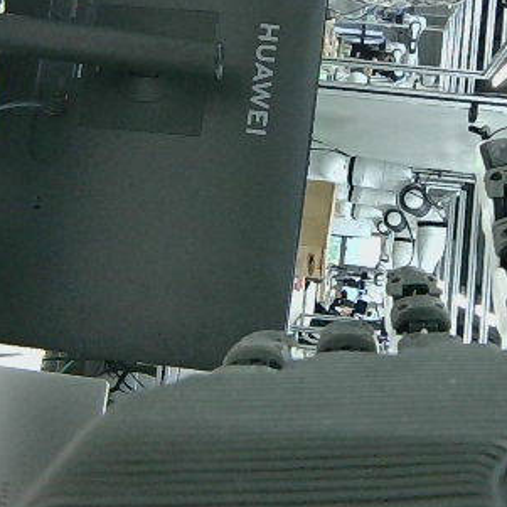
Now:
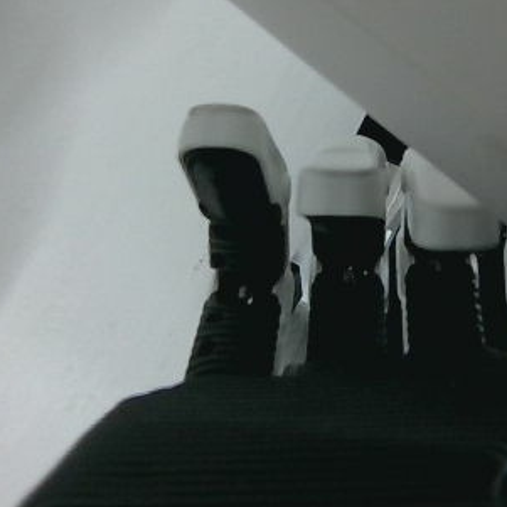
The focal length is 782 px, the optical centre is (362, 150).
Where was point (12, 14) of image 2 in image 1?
out of view
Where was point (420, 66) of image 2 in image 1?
out of view
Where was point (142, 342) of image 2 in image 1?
out of view
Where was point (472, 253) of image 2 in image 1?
out of view
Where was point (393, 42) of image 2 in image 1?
out of view
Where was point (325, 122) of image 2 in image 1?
out of view
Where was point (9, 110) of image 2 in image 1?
out of view
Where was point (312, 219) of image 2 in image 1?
out of view
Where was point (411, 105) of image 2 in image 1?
out of view
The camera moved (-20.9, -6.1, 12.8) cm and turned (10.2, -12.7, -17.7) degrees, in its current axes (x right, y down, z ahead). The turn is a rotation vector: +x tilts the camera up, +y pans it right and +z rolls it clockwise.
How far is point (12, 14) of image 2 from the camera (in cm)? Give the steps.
In image 1: out of view, so can't triangulate
Estimated depth ≈ 20.4 cm
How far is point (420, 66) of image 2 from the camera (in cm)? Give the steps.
In image 1: out of view, so can't triangulate
Estimated depth ≈ 11.4 cm
